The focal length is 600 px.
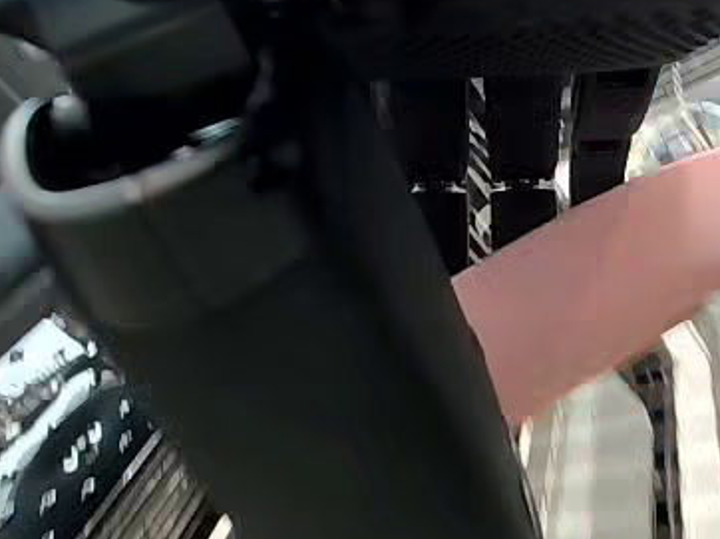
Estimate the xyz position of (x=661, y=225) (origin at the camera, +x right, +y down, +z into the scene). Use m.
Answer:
(0.065, -0.009, 0.122)

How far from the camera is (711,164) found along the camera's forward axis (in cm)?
12.4

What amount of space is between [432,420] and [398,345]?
0.011 m

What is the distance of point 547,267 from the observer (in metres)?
0.122

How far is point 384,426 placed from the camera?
0.066 m

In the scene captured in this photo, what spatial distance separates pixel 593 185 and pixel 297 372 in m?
0.091

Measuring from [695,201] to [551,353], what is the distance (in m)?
0.047

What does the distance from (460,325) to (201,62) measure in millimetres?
40

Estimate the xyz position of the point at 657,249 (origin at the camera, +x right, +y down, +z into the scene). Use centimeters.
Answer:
(6.5, -0.4, 12.4)

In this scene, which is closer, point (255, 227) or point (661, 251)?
point (255, 227)

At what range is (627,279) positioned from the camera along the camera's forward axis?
12.5 cm

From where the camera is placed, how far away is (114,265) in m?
0.056

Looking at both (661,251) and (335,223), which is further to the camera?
(661,251)

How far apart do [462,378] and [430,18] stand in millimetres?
39

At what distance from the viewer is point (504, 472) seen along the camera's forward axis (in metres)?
0.077

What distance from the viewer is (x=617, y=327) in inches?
5.08

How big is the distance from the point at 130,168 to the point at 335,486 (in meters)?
0.039

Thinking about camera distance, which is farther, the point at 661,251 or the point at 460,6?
the point at 661,251

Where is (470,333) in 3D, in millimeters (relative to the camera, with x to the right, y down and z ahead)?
(14, 8, 77)

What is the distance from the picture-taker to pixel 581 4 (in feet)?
0.178

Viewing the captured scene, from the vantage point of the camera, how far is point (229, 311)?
57 mm
